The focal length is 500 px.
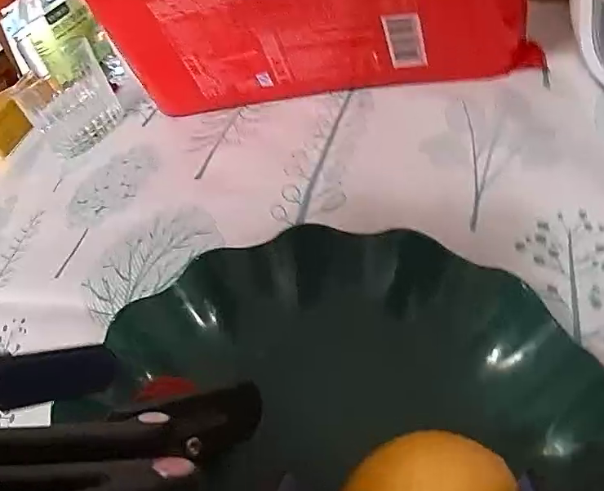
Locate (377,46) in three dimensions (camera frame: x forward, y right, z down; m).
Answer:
(0.299, 0.042, -0.129)

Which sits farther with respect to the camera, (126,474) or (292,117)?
(292,117)

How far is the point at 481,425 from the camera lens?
151 mm

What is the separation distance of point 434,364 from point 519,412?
0.04 m

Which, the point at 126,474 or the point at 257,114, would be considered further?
the point at 257,114

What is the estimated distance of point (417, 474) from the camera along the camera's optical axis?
107mm

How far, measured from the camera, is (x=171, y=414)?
0.373 feet

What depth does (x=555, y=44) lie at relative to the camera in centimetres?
31.7

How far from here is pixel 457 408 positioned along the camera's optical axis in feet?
0.52

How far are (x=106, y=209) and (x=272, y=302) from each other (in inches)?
7.39

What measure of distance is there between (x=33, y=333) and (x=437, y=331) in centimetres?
24.6

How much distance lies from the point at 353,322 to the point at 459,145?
13.1cm

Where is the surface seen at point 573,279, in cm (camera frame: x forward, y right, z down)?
(18.8, 11.4, 1.1)

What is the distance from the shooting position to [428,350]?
174mm

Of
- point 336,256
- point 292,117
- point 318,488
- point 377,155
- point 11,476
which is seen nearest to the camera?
point 11,476

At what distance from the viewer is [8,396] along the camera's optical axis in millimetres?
143

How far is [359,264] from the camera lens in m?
0.20

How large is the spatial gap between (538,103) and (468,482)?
0.25 m

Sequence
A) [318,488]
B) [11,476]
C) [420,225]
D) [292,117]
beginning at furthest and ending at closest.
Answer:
1. [292,117]
2. [420,225]
3. [318,488]
4. [11,476]

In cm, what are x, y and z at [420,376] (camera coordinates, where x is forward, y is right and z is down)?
(17.1, 4.2, 4.7)

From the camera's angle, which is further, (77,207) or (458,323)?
(77,207)

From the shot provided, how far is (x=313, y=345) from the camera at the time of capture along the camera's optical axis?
195 millimetres

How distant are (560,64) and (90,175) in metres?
0.36
